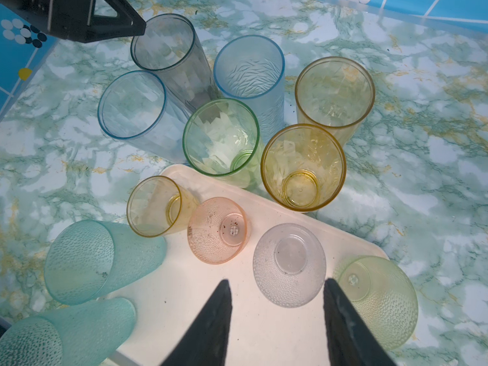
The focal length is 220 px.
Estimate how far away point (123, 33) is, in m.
0.244
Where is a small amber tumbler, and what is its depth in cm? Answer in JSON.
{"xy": [161, 205], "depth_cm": 33.4}
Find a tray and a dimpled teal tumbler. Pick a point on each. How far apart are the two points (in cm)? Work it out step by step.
Tray: at (275, 335), depth ≈ 29.4 cm
Dimpled teal tumbler: at (99, 256), depth ≈ 24.9 cm
Offset in the image plane ≈ 23.5 cm
Depth offset = 29.4 - 24.9 = 4.5 cm
Distance = sqrt(offset in the image plane^2 + depth offset^2) = sqrt(23.5^2 + 4.5^2) = 23.9 cm
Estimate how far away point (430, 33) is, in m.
0.398
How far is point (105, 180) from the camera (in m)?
0.381
